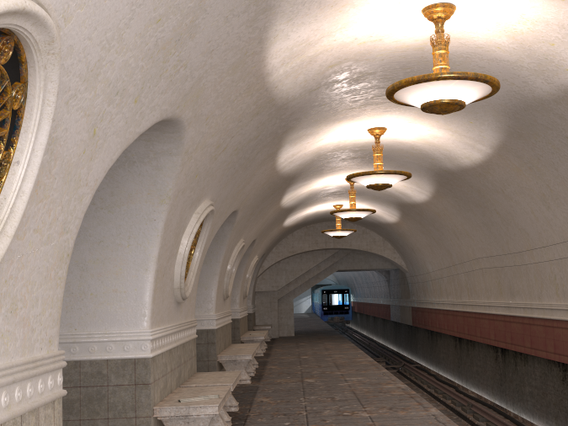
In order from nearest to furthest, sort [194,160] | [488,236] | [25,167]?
[25,167] < [194,160] < [488,236]

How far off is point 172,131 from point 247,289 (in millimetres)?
15227

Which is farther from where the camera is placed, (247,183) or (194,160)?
(247,183)

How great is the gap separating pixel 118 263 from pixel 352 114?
448 cm

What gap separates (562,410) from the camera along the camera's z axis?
38.7 feet

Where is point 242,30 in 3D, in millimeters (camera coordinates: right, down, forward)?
(-289, -1296, 5401)

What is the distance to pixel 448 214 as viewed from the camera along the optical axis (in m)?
16.0

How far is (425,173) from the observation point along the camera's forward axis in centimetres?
1425

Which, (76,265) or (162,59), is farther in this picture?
(76,265)

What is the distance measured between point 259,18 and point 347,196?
14.0 metres

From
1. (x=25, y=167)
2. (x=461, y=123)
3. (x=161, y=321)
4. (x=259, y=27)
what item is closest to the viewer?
(x=25, y=167)

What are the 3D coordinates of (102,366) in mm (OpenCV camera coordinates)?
(-1674, 1421, 6987)

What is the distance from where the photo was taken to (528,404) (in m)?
13.6

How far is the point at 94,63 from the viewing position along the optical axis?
12.3 ft

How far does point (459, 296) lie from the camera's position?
18611mm

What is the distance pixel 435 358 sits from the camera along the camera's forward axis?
73.9 feet

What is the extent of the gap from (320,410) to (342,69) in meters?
4.41

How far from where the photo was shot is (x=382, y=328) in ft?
117

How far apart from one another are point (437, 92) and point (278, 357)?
509 inches

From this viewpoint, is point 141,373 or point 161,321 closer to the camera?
point 141,373

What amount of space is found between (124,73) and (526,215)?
29.9 feet

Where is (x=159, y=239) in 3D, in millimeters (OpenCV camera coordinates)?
(-1148, 248, 7004)

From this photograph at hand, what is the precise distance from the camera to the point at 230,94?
6.49 meters
